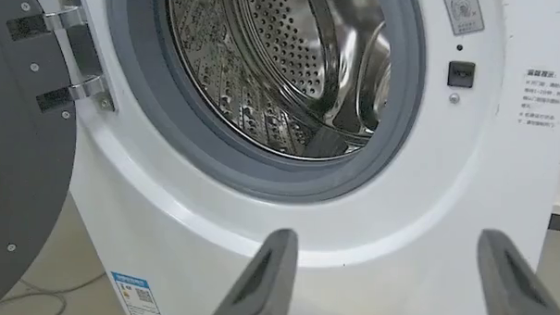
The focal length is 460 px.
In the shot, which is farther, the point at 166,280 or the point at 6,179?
the point at 166,280

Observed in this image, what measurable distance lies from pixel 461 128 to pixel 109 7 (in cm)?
37.9

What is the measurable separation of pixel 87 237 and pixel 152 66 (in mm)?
676

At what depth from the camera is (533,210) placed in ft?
1.247

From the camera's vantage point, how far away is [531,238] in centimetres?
39.2

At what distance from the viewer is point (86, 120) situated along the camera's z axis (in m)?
0.609

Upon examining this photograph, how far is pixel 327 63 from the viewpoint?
858 mm

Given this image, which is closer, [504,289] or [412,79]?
[504,289]

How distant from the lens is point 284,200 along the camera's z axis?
1.775 feet

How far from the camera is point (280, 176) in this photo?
1.816 ft

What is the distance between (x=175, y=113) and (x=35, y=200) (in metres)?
0.173

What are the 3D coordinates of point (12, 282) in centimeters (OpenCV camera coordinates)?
(-28.4, 13.6, 53.2)

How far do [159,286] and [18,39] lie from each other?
36.9 cm

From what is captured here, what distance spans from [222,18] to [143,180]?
0.398 meters

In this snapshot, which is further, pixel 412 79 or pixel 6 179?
pixel 6 179

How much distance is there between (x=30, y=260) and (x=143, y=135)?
0.184 metres

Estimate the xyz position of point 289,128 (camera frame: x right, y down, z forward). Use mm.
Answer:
(19, -54, 893)

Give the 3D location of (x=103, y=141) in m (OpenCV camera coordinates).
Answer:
(-0.212, -0.017, 0.616)

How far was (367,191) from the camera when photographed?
0.480 m

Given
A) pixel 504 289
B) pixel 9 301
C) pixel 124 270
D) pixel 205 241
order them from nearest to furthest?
1. pixel 504 289
2. pixel 205 241
3. pixel 124 270
4. pixel 9 301

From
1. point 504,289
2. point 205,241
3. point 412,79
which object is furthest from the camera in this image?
point 205,241

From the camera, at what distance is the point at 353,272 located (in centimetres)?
51.6

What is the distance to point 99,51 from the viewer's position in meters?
0.563
